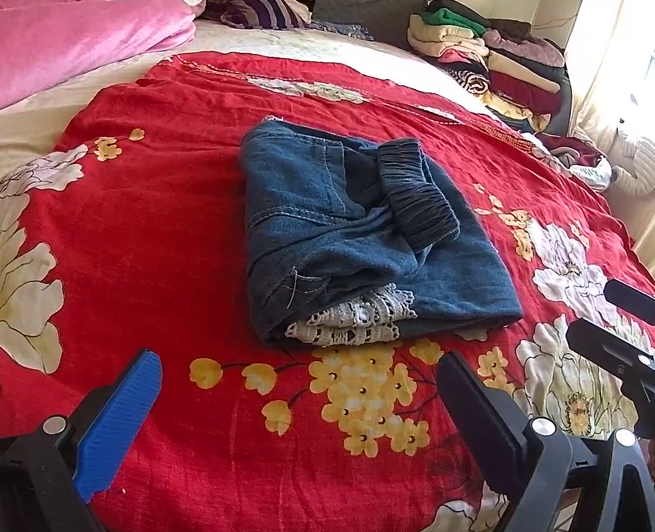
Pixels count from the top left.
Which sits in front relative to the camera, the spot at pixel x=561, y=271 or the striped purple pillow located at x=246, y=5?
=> spot at pixel x=561, y=271
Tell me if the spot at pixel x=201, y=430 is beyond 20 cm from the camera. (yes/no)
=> no
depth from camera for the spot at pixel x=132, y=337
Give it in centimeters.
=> 15.4
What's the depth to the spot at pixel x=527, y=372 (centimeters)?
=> 20.0
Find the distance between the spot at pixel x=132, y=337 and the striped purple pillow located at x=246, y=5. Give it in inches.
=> 61.3
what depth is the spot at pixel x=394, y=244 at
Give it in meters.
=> 0.184
